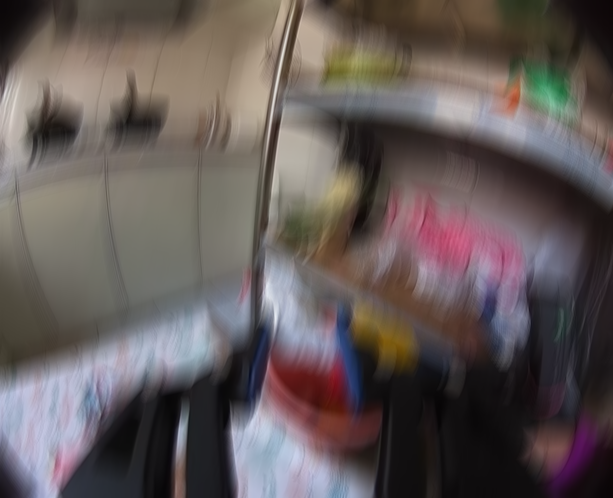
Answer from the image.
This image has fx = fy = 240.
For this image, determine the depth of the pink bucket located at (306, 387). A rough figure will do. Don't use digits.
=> Four hundred thirty-five millimetres.
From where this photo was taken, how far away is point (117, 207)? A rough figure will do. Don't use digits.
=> Six hundred thirty-nine millimetres.
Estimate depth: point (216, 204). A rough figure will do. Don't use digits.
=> Nine hundred seventy millimetres.
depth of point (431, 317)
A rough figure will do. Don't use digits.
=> Three hundred eighty-two millimetres.
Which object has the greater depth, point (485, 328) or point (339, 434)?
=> Point (485, 328).
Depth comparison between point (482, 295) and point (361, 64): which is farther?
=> Point (482, 295).
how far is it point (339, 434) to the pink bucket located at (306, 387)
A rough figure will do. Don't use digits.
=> Two hundred thirty-nine millimetres.
